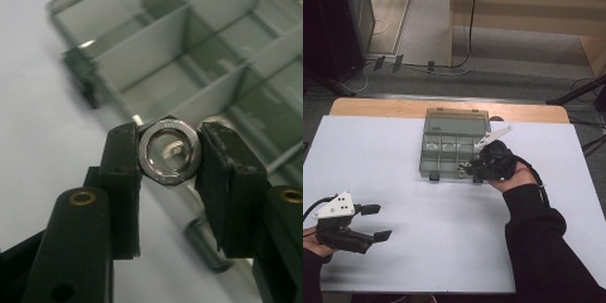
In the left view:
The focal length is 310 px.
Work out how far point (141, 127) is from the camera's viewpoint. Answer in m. 0.101
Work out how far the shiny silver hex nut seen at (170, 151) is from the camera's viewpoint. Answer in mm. 97
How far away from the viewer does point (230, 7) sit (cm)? 20.2
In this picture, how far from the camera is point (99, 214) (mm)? 66
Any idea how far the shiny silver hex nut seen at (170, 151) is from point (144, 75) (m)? 0.115
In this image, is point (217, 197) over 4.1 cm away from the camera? yep
